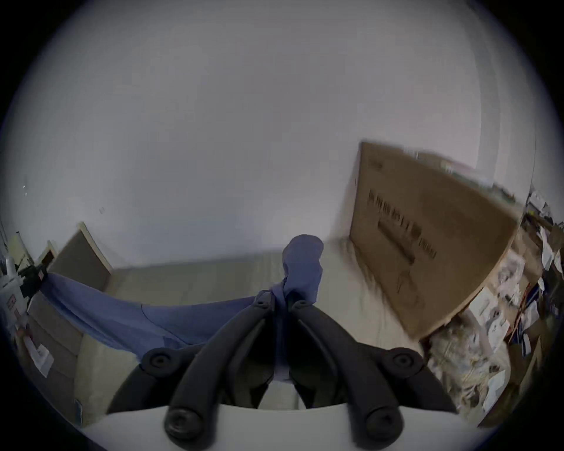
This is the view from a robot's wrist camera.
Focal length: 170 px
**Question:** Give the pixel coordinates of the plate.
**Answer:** I can't tell, because I don't see any plate.

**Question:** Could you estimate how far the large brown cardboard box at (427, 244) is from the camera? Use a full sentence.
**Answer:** Seen from the camera, the large brown cardboard box at (427, 244) lies at a depth of 33.0 cm.

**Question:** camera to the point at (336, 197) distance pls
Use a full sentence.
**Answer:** Measured from the camera, the point at (336, 197) is 70.1 cm away.

